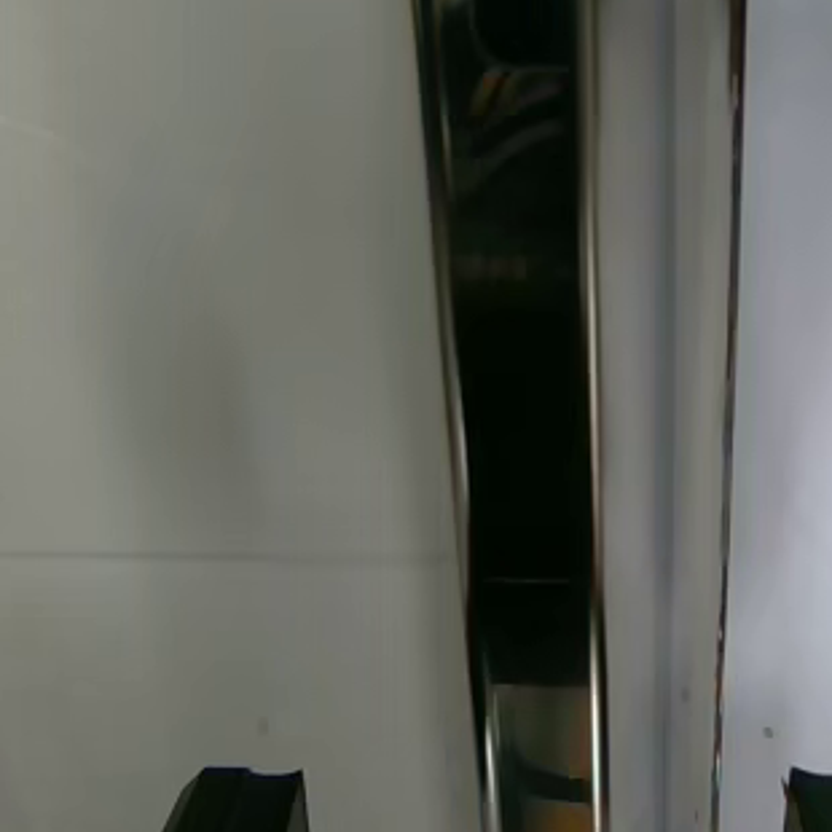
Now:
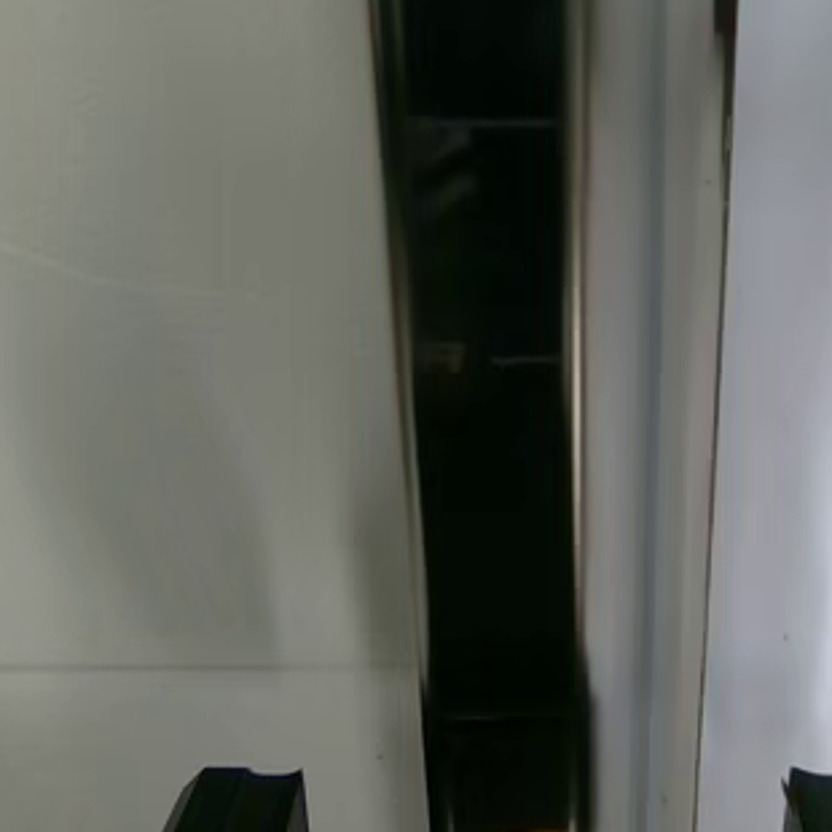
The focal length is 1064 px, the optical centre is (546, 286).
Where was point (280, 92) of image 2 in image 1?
[332, 17]
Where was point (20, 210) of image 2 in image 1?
[100, 132]
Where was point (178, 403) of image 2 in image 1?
[242, 310]
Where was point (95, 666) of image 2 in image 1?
[168, 561]
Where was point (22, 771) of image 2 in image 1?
[104, 660]
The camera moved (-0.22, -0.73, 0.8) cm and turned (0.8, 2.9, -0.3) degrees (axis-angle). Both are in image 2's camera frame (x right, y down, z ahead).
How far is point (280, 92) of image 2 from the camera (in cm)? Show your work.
Same point in image 1: (332, 17)
Lens distortion: small
With the camera's turn undone = (332, 17) rotated by (-0.8, -2.9, 0.3) degrees = (278, 28)
Disparity in y = 28 - 92 = -64 px
Pixels from centre = 28 - 286 = -258 px
Depth = (focal length * move down - pixels from centre * move ahead) / disparity = (1064 * (-0.73) - (-258) * 0.8) / (-64) = (-776.72 - (-206.4)) / (-64) = -570.32 / (-64) = 8.9 cm
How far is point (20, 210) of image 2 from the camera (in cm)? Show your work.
Same point in image 1: (100, 132)
Lens distortion: small
With the camera's turn undone = (100, 132) rotated by (-0.8, -2.9, 0.3) degrees = (37, 141)
Disparity in y = 141 - 210 = -69 px
Pixels from centre = 141 - 286 = -145 px
Depth = (focal length * move down - pixels from centre * move ahead) / disparity = (1064 * (-0.73) - (-145) * 0.8) / (-69) = (-776.72 - (-116)) / (-69) = -660.72 / (-69) = 9.6 cm
